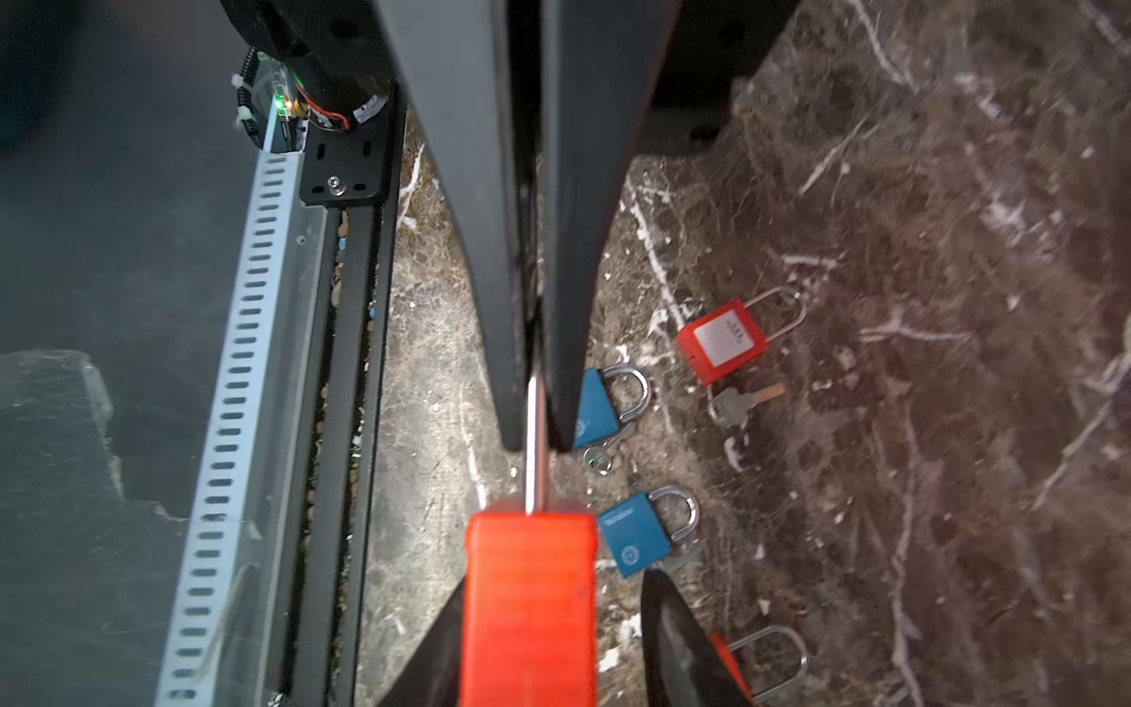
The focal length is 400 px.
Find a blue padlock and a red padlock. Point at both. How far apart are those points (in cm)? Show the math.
Blue padlock: at (638, 541), depth ≈ 24.5 cm
Red padlock: at (720, 342), depth ≈ 26.5 cm
Offset in the image plane ≈ 12.9 cm
Depth offset = 26.5 - 24.5 = 2.0 cm
Total distance = √(offset in the image plane² + depth offset²) = √(12.9² + 2.0²) = 13.1 cm
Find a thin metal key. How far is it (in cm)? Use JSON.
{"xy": [594, 458], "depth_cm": 26.8}
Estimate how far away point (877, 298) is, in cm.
28.4
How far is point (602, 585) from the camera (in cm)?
25.3
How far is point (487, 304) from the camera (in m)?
0.07
